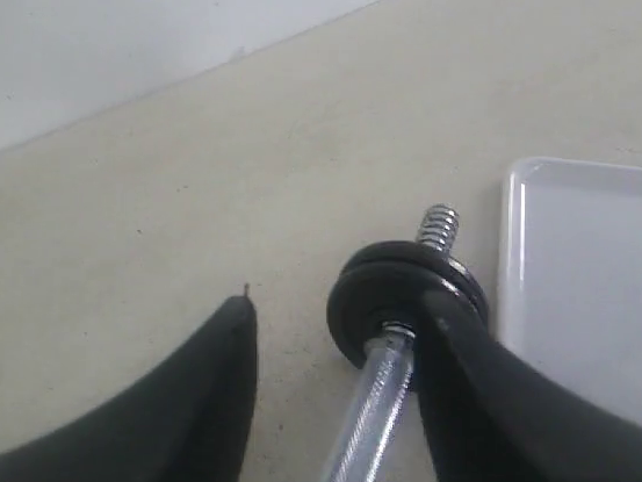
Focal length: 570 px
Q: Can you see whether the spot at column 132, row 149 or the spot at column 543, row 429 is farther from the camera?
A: The spot at column 132, row 149 is further away.
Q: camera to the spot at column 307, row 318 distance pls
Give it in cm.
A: About 39.8 centimeters.
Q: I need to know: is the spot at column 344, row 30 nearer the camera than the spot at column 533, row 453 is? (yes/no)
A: No.
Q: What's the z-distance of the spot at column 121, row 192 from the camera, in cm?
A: It's 49.2 centimeters away.
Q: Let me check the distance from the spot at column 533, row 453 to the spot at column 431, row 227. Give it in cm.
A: Just about 31.8 centimeters.
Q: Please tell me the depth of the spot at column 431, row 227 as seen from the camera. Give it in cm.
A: Estimated at 37.9 centimeters.
